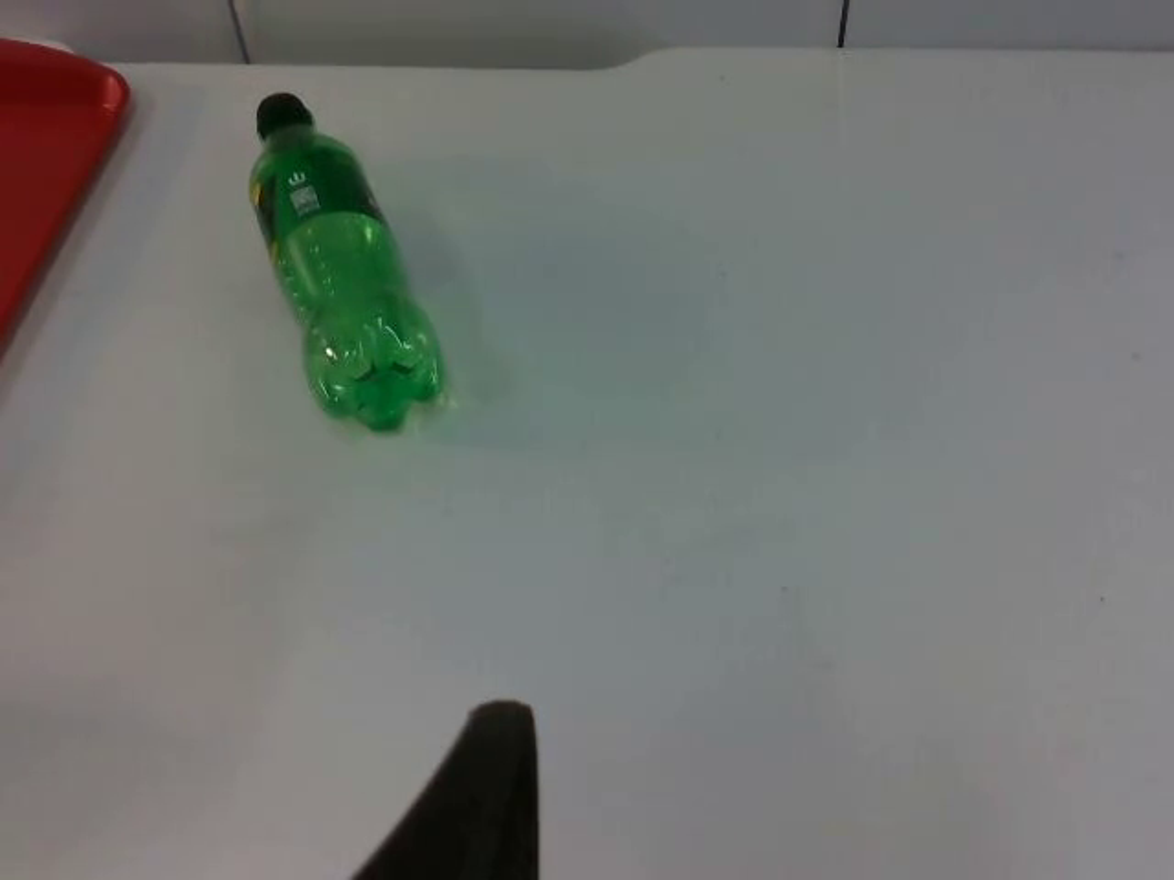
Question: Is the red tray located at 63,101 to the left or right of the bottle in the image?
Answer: Left.

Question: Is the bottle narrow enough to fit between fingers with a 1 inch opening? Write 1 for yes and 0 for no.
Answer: 0

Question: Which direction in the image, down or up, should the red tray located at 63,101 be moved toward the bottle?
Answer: Down.

